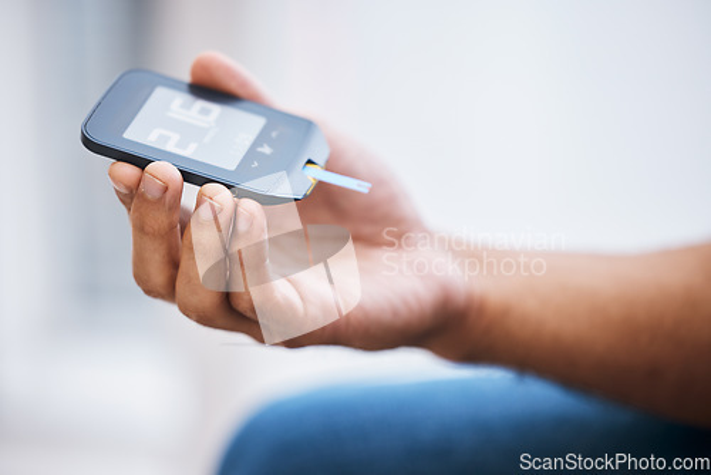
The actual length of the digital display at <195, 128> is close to 0.039 metres.
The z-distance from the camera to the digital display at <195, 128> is 0.286 metres.
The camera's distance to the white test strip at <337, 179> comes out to 0.295 metres.
